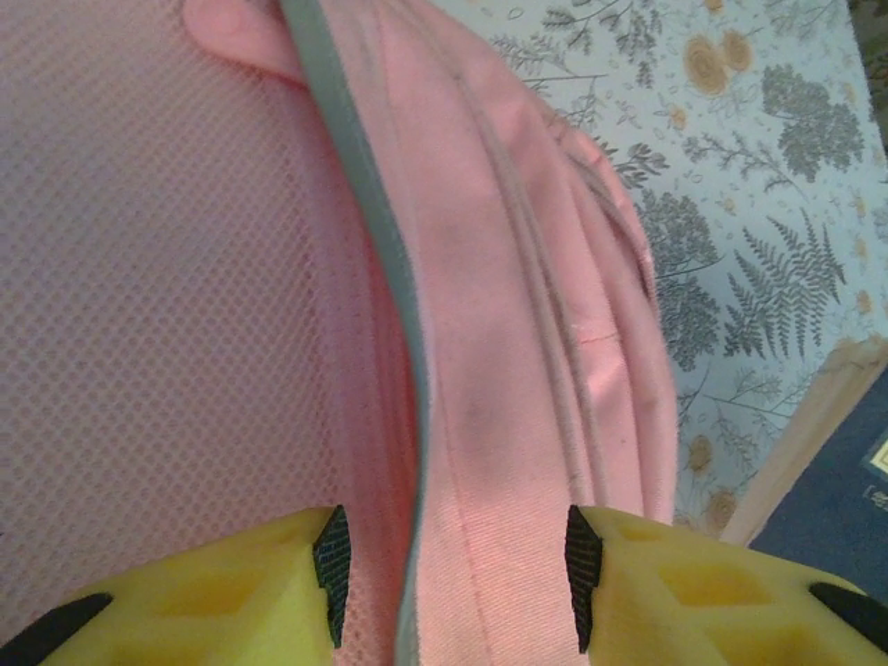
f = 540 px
Suppose the planner flips the frame vertically. Which side, left or right, holds the dark blue book at (827, 526)?
right

In the camera's view, which way, left or right, should the dark blue book at (827, 526) be pushed to move it toward the gripper?
left

